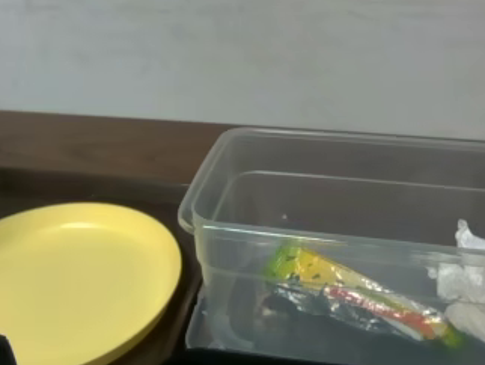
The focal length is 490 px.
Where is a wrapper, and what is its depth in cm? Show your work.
Position in the image: (317, 282)
Edges: (268, 262), (435, 340)
Apparent size = sqrt((435 - 268)^2 + (340 - 262)^2) = 184 px
Actual size ≈ 10.6 cm
Distance from the camera = focal length * actual size / apparent size = 490 * 10.6 / 184 = 28.2 cm
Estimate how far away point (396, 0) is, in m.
0.52
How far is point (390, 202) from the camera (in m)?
0.36
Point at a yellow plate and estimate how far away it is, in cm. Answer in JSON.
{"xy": [59, 278], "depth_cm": 36.5}
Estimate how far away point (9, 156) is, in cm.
55.8
